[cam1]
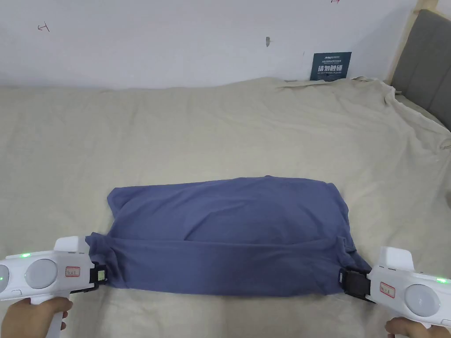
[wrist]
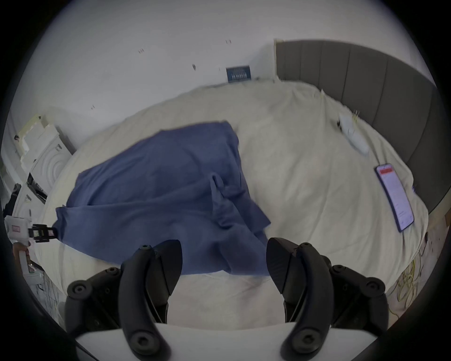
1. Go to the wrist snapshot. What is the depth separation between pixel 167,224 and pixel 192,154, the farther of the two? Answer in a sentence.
The front-to-back separation from pixel 167,224 back to pixel 192,154 is 0.075 metres.
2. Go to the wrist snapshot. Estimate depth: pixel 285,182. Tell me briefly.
The camera depth at pixel 285,182 is 0.210 metres.
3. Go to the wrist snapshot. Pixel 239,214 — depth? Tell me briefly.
The camera sees pixel 239,214 at a depth of 0.179 metres.
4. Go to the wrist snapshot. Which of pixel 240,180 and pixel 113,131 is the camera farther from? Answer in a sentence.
Of pixel 240,180 and pixel 113,131, the camera is farther from pixel 113,131.
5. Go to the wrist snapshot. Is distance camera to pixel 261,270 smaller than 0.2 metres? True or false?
True
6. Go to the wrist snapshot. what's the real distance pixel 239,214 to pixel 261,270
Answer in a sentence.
A straight line from pixel 239,214 to pixel 261,270 would be 0.081 metres long.
